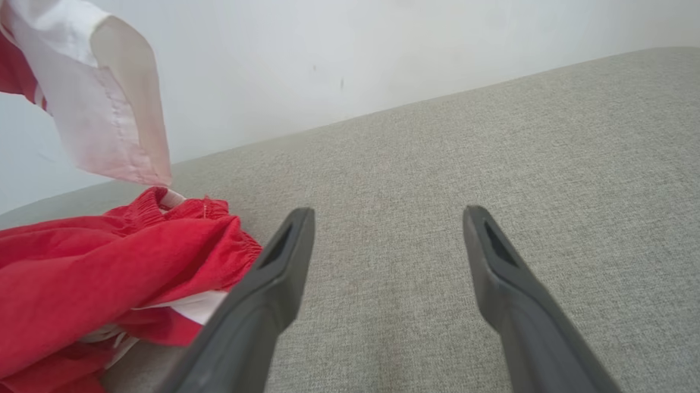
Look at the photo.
[INFO] lens-to-spot at pixel (437,82) distance: 55 centimetres
[INFO] true distance the spot at pixel (497,118) to the spot at pixel (618,198): 14 centimetres
[INFO] the spot at pixel (338,166) depth: 32 centimetres
